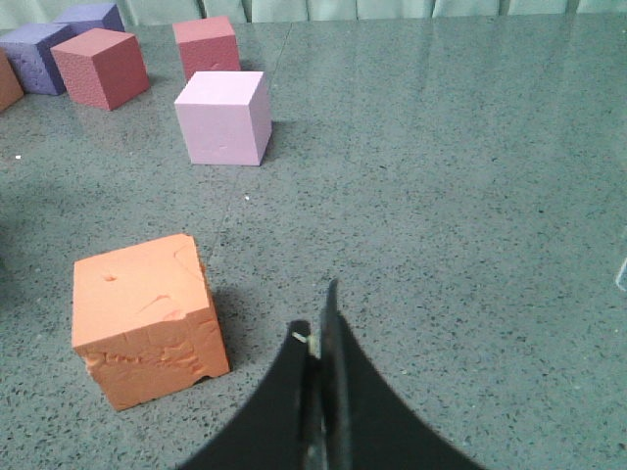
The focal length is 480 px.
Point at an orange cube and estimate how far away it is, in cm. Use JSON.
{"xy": [148, 317], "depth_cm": 23.1}
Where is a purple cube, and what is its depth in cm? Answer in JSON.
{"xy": [39, 54], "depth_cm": 52.0}
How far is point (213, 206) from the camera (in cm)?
38.6
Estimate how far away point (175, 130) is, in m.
0.478
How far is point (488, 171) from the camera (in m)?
0.401
